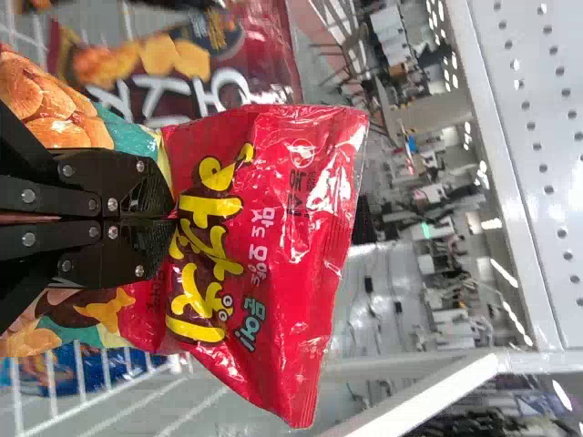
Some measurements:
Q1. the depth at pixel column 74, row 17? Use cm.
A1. 34.1cm.

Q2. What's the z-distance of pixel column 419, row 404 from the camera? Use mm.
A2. 214mm.

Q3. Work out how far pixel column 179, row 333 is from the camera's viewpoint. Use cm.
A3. 15.1cm.

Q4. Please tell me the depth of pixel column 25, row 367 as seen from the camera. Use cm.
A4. 36.0cm.

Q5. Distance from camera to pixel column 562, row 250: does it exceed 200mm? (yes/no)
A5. Yes.

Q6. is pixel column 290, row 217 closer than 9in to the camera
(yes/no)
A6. Yes.

